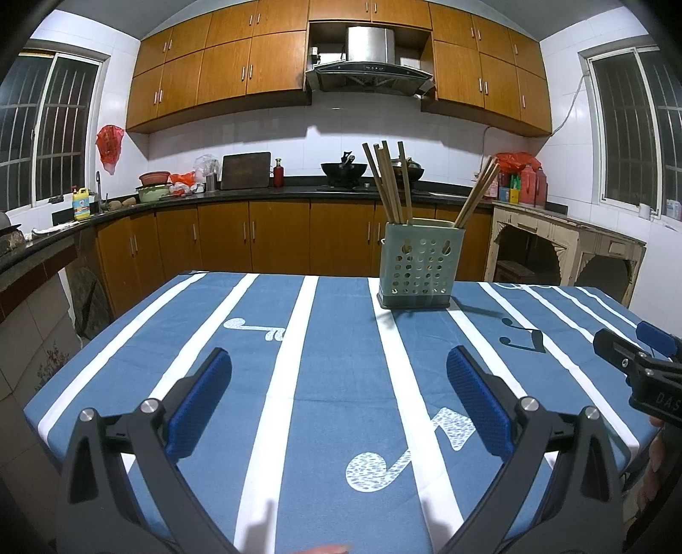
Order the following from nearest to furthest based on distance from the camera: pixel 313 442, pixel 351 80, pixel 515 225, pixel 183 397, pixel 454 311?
pixel 183 397 < pixel 313 442 < pixel 454 311 < pixel 515 225 < pixel 351 80

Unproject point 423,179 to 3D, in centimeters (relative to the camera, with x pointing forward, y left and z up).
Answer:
(198.7, -69.2, 81.5)

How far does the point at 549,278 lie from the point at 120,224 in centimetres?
259.3

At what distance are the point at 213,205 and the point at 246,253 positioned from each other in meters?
0.393

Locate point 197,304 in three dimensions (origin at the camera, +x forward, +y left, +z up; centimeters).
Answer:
(41.8, 25.6, -4.8)

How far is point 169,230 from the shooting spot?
1.565m

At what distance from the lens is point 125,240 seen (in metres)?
1.221

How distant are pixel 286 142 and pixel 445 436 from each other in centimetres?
218.1

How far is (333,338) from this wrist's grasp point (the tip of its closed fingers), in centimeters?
22.9

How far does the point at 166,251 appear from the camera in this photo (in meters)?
1.625

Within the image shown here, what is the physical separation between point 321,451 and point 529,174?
7.423 ft

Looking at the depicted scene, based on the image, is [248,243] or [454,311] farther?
[248,243]

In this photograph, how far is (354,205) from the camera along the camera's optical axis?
1516 millimetres

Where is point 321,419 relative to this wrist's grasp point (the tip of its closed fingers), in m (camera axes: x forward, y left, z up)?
(0.090, 0.018, -0.099)

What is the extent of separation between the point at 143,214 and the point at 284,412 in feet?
6.025

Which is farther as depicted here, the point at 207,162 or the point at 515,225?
the point at 207,162

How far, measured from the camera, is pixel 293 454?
0.181 meters

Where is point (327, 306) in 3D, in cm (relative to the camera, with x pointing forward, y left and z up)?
(44.5, 2.2, -4.9)

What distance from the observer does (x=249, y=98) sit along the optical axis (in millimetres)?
1496

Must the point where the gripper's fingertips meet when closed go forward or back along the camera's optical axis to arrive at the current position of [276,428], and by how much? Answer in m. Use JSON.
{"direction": "forward", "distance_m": 0.075}

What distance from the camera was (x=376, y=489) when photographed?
15.1cm

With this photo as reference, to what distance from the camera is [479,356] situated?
1.019 feet

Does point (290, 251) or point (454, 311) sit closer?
point (454, 311)

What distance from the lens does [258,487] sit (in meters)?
0.146

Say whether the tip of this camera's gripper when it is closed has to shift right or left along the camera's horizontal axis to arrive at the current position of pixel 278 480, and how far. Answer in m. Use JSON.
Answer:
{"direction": "left", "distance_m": 0.048}

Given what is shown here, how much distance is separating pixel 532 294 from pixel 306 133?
1967 mm

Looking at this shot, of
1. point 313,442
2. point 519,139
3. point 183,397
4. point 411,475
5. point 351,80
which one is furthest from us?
point 519,139
